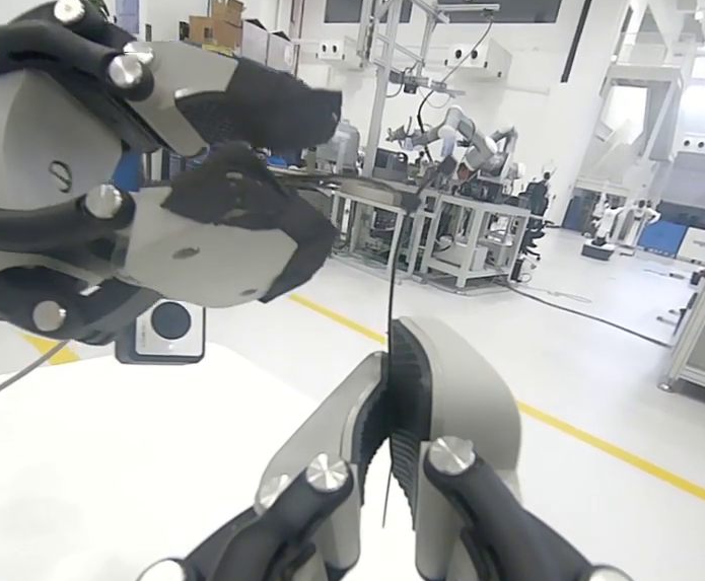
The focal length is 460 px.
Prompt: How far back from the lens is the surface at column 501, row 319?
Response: Maybe 343cm.

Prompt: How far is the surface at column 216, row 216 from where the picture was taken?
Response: Depth: 13cm.

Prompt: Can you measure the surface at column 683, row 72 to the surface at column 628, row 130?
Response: About 90cm apart.

